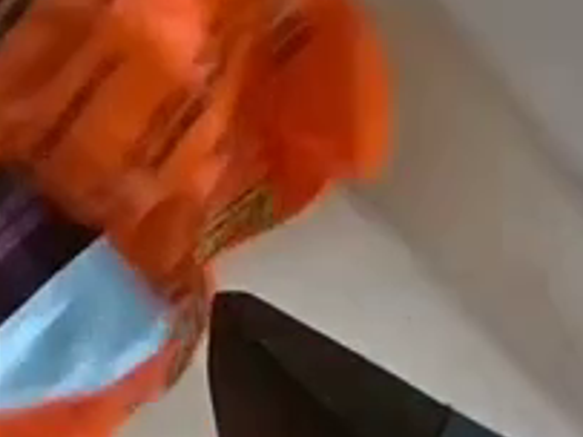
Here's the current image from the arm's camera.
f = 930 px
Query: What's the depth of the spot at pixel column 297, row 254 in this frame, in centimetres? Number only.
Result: 13.0
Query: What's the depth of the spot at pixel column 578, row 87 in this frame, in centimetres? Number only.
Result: 13.2
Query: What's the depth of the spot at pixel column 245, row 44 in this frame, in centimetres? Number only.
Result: 10.4
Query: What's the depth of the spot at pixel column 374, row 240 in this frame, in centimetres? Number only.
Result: 13.3
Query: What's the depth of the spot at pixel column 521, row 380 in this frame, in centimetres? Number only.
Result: 14.6
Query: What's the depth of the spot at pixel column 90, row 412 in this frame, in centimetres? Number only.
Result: 11.7
